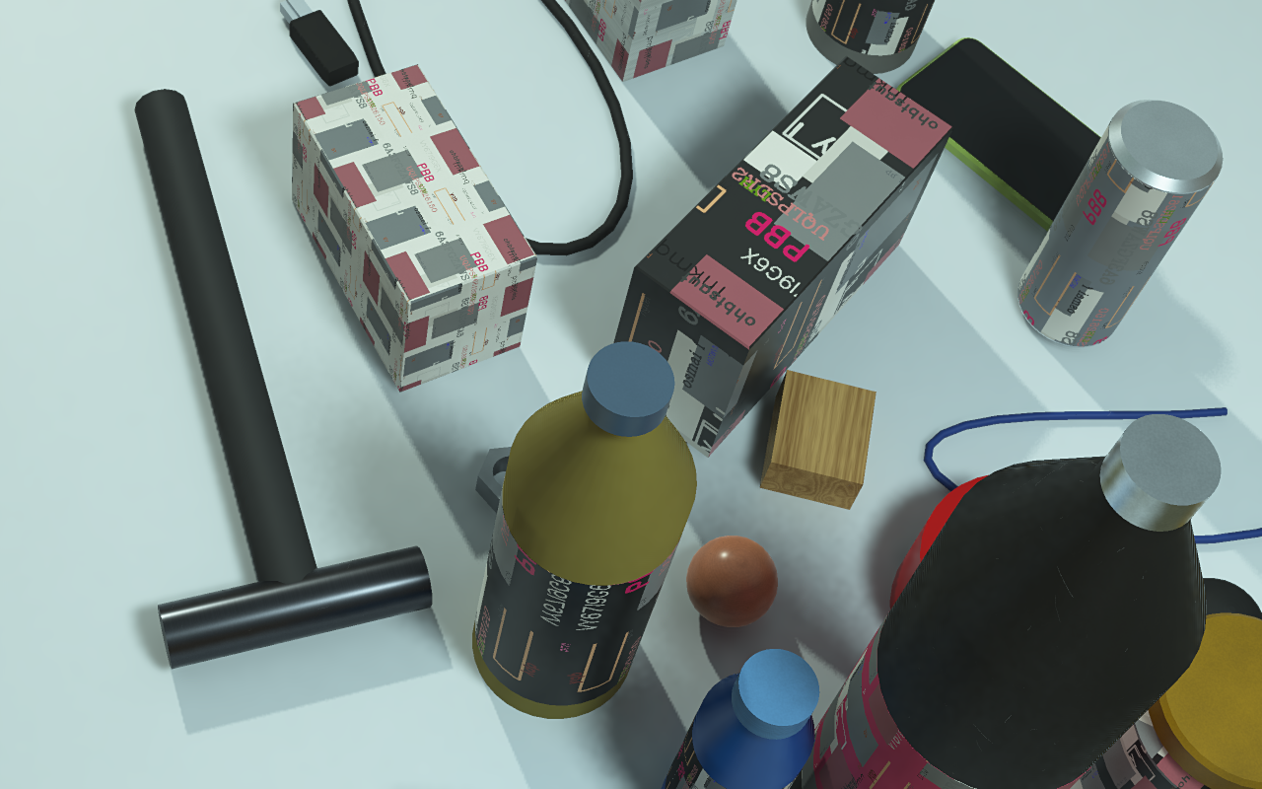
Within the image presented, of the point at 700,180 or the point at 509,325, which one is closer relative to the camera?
the point at 509,325

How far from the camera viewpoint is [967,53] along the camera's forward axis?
104.0 cm

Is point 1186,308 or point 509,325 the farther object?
point 1186,308

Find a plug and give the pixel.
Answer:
(319,42)

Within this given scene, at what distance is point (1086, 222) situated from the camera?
2.910ft

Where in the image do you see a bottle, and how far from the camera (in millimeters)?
[751, 728], 698 millimeters

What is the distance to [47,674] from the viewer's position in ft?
2.584

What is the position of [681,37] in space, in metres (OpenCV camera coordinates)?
(0.026, -0.185, 0.997)

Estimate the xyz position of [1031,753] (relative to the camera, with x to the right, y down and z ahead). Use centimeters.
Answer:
(13.0, 11.7, 62.5)

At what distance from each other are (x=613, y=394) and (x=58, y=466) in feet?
1.023

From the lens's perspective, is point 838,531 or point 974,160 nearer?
point 838,531

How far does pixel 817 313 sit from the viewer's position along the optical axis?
2.944 ft

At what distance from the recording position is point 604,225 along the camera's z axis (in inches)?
37.18

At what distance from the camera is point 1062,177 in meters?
1.005

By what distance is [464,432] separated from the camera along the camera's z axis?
87.8cm

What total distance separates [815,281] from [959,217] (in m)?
0.176

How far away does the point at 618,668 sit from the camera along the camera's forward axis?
788 mm

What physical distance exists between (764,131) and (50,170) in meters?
0.357

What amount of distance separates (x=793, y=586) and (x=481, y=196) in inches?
8.77
